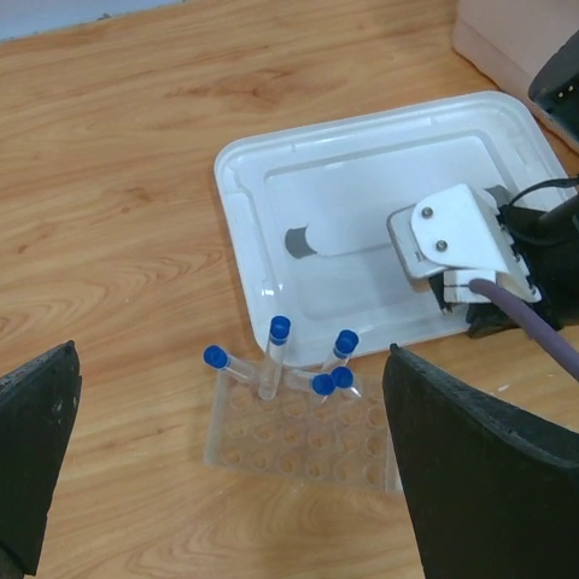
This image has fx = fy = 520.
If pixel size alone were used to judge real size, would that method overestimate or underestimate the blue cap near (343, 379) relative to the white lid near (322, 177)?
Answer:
overestimate
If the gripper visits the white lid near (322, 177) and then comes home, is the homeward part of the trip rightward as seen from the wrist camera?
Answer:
no
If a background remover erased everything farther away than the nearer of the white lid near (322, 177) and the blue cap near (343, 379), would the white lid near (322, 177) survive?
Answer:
no
